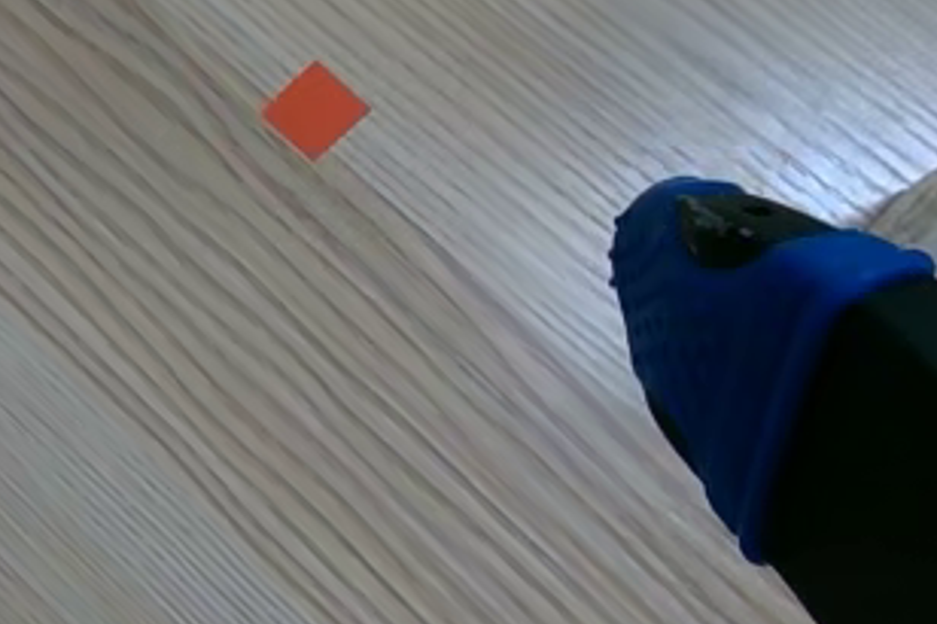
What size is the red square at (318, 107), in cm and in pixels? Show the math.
Physical span ≈ 1.9 cm
Edges: (288, 138), (342, 84)
Apparent span = √((342 − 288)² + (138 − 84)²) = 76 px
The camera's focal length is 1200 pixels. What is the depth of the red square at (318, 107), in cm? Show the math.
Distance = focal length × physical span ÷ apparent span = 1200 × 1.9 ÷ 76 = 30.0 cm
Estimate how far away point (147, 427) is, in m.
0.278
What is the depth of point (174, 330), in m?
0.284
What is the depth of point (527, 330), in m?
0.281
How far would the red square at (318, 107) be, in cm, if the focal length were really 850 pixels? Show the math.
Distance = focal length × physical span ÷ apparent span = 850 × 1.9 ÷ 76 = 21.2 cm
